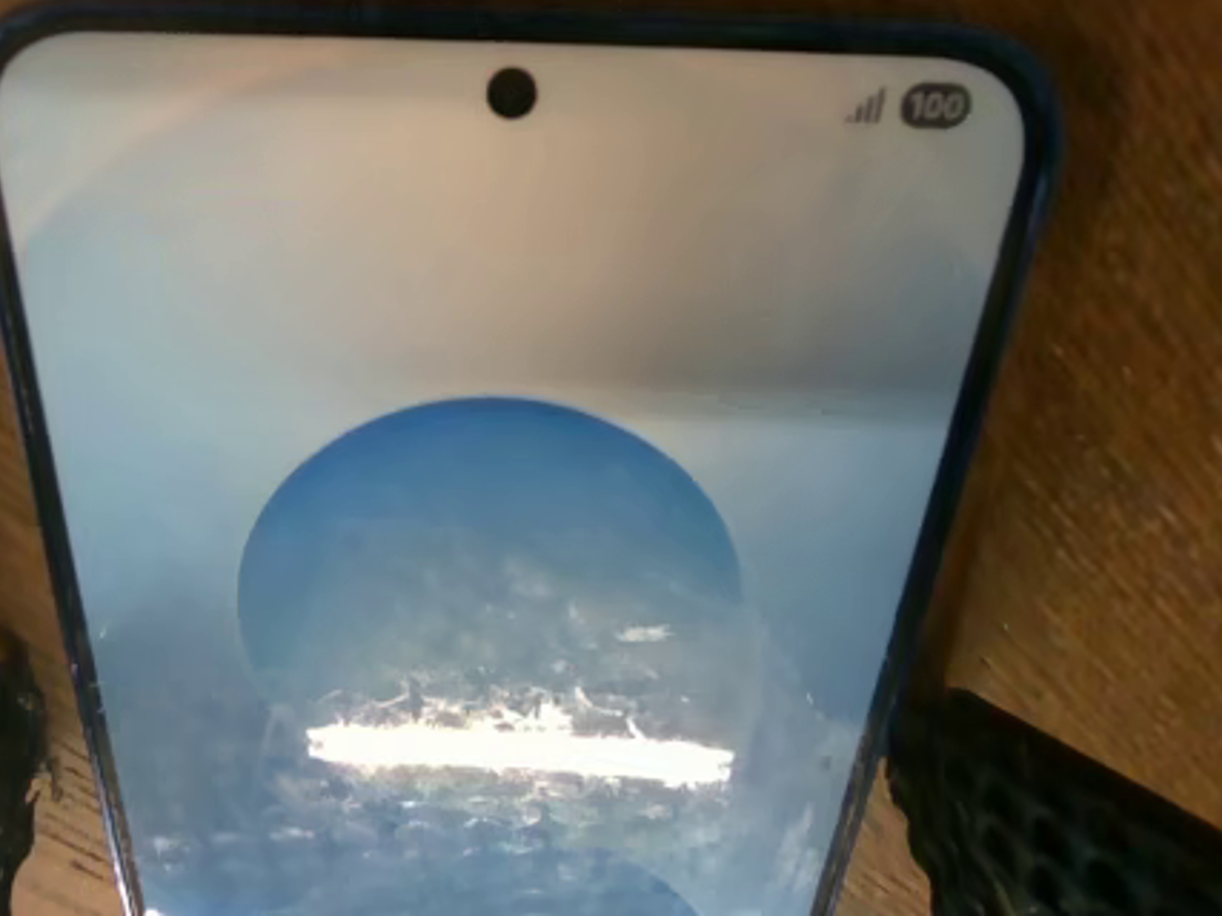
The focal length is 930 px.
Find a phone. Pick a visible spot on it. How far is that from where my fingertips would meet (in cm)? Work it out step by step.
Where the fingertips would meet: pixel (479, 732), depth ≈ 9.5 cm
Phone: pixel (507, 299), depth ≈ 7.4 cm
Forward = object depth − fingertip depth = 7.4 − 9.5 = -2.1 cm
Right of the fingertips ≈ 0.2 cm
Down from the fingertips ≈ -4.2 cm
Distance = √(forward² + right² + down²) = √((-2.1)² + 0.2² + (-4.2)²) = 4.7 cm
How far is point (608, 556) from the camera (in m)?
0.08
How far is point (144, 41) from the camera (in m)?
0.07
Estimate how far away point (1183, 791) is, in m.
0.11
